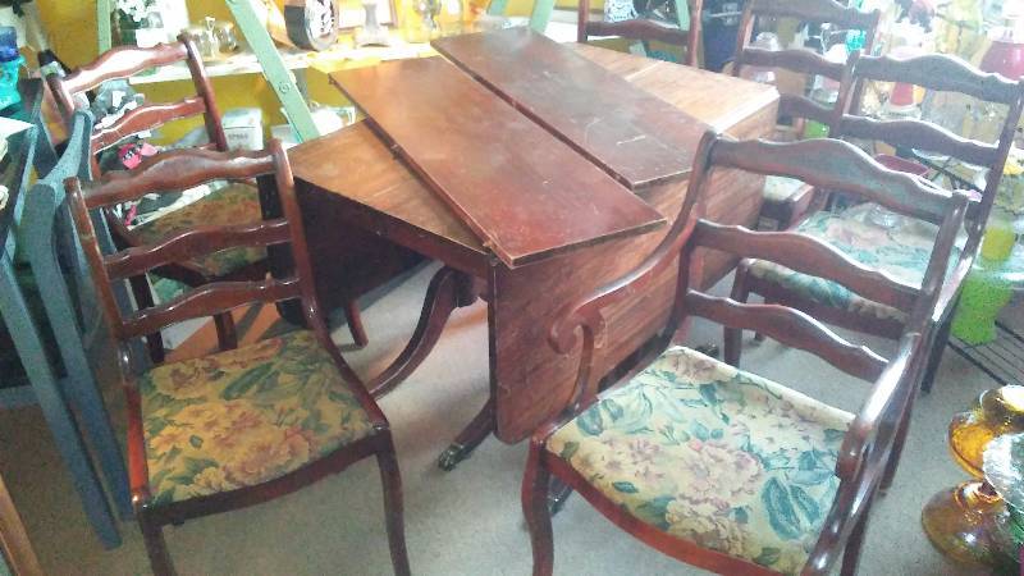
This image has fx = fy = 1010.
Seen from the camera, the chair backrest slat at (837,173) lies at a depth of 73 in.
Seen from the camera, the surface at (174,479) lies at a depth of 73 in.
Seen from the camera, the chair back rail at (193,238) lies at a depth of 80 in.
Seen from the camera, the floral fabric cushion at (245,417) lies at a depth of 78 in.
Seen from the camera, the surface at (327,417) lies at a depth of 78 in.
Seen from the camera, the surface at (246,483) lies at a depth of 74 in.
